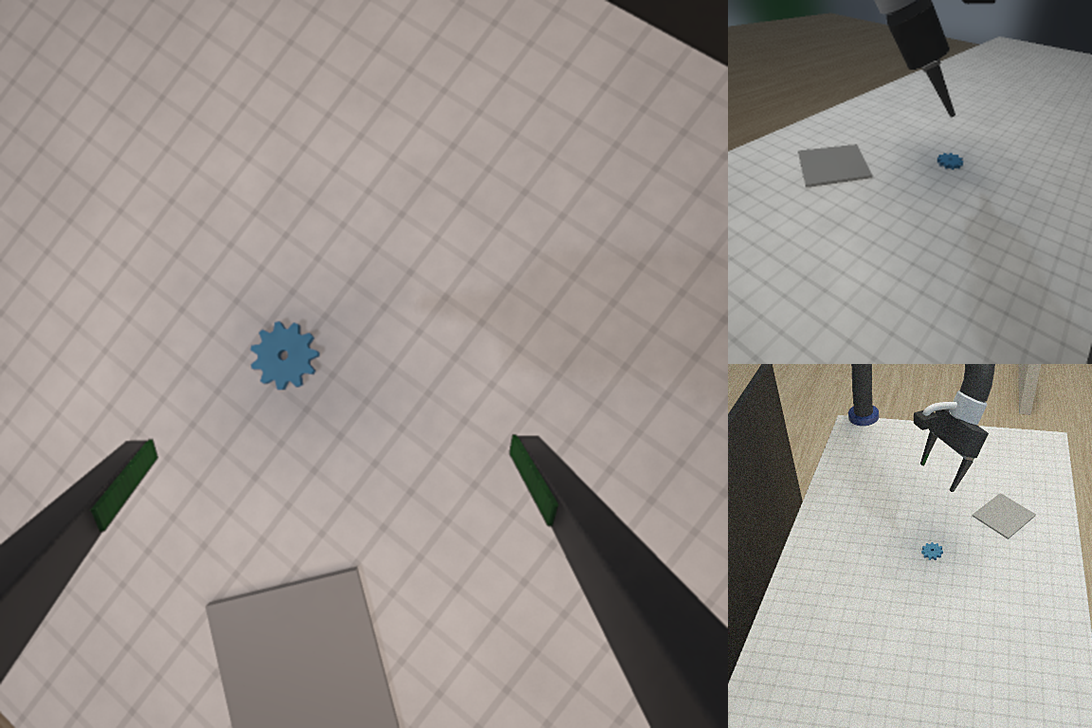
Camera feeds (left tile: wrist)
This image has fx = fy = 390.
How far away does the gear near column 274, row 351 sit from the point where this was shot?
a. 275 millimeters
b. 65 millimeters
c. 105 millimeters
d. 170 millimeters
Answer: a
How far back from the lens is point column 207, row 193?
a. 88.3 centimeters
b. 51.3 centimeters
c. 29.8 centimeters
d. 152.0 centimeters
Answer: c
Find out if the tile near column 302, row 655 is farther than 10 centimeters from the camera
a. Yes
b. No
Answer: a
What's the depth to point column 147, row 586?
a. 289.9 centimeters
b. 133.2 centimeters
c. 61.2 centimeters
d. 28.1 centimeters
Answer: d
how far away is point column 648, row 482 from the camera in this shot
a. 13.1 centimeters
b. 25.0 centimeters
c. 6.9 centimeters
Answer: b
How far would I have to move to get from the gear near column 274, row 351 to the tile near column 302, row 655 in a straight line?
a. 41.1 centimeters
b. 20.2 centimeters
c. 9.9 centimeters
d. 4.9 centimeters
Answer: b
